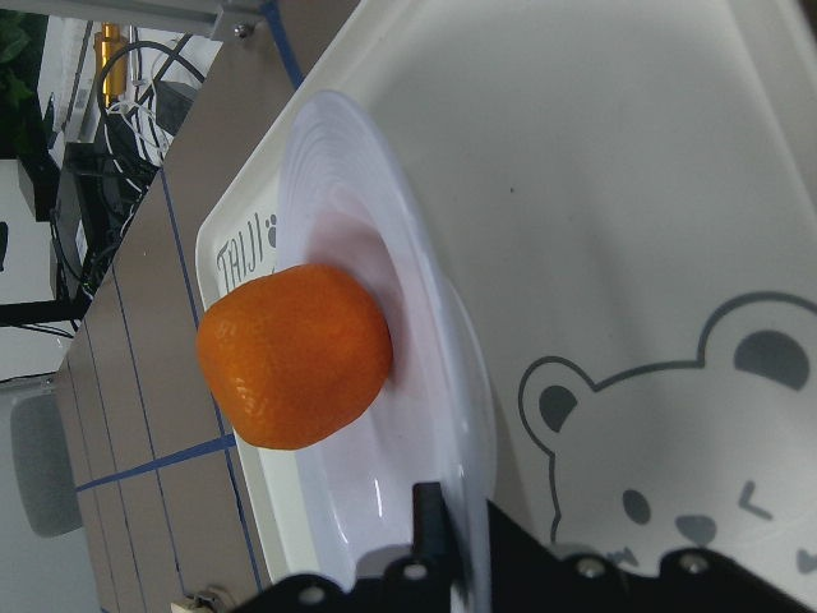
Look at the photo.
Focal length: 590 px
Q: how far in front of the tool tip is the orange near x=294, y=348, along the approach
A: 49 millimeters
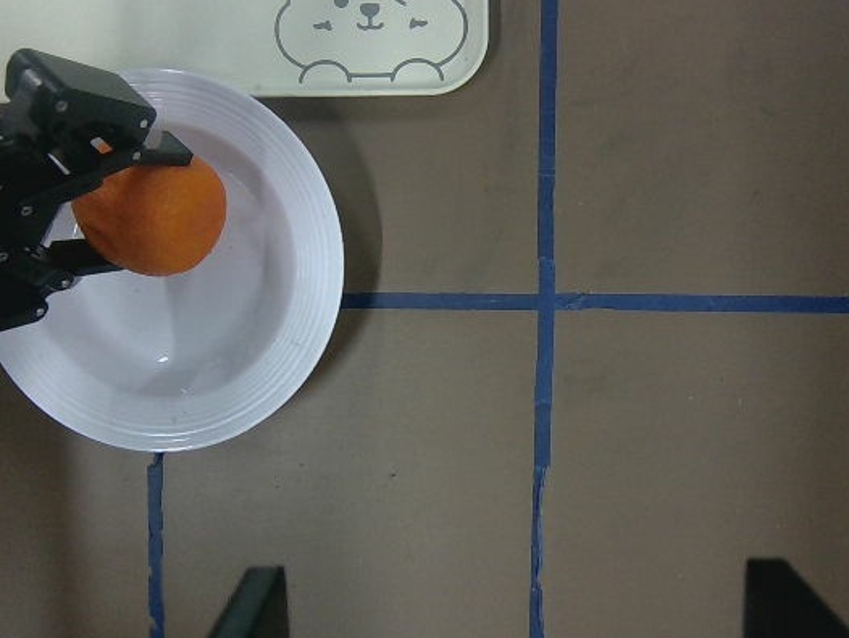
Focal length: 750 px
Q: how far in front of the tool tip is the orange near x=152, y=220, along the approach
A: 226 millimeters
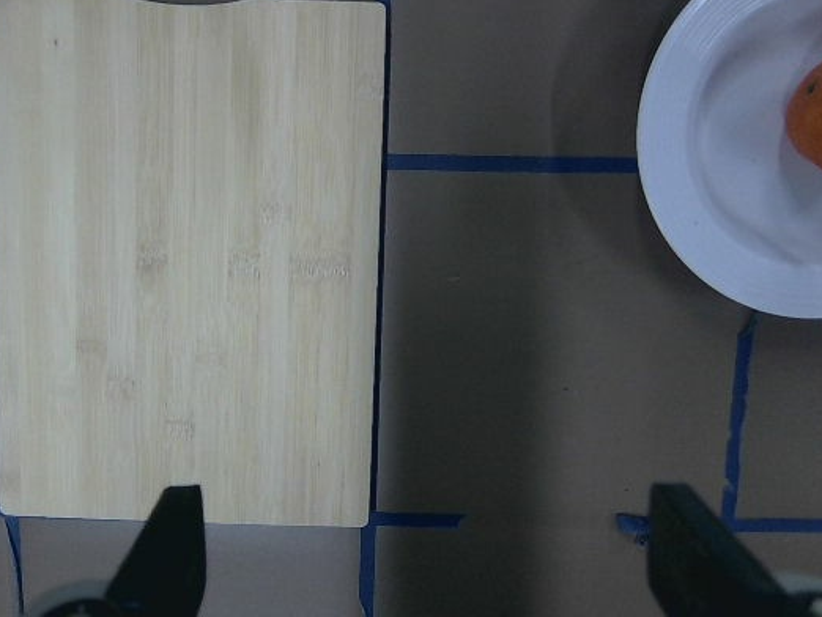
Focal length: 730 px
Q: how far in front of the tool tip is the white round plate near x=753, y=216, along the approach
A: 296 millimeters
